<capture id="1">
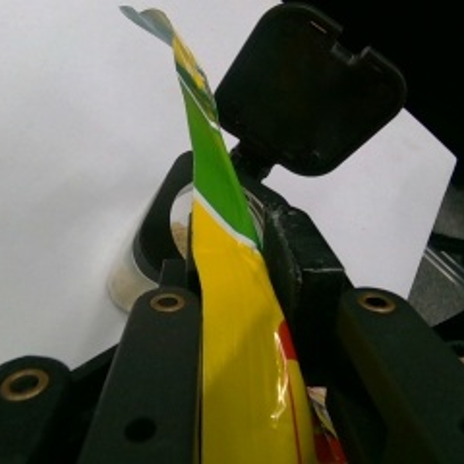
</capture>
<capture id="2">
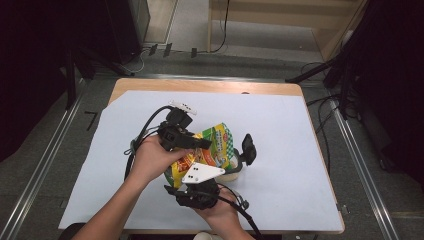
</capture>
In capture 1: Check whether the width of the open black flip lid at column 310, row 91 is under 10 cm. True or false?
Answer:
true
